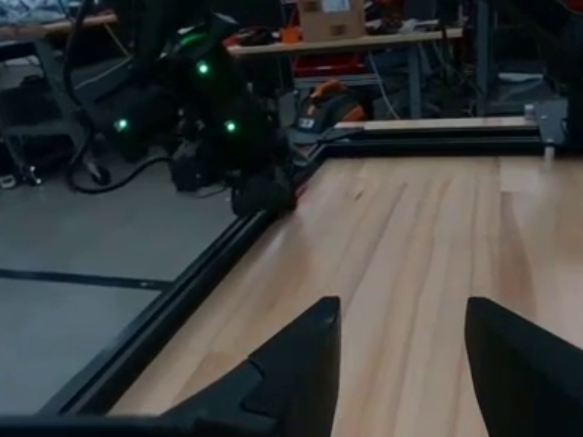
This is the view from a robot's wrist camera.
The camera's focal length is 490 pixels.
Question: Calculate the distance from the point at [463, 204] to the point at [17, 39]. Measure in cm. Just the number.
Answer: 339.3

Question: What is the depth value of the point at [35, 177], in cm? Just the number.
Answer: 380.2

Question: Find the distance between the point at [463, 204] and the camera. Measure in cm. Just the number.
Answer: 51.8

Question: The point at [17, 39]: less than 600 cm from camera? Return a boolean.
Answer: true

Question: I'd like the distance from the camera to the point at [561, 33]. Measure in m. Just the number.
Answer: 0.522

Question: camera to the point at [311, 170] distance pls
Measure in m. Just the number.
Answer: 0.674

